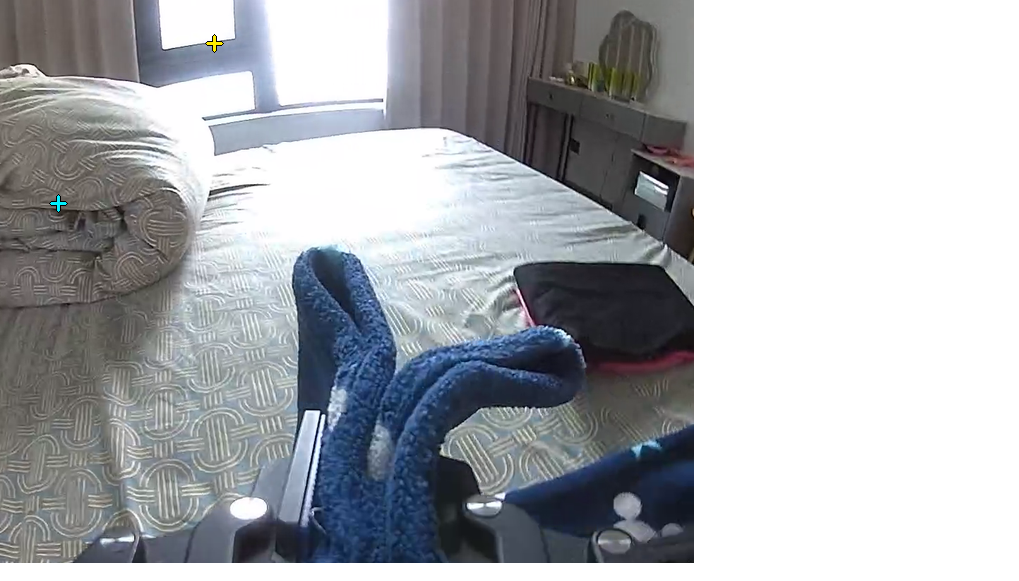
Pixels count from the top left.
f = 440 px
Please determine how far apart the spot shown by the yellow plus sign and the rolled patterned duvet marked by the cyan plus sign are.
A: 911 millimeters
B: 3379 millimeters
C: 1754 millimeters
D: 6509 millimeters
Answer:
C
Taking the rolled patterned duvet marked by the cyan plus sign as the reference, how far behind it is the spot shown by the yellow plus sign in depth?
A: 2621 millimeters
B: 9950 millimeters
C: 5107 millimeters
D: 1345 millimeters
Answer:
D
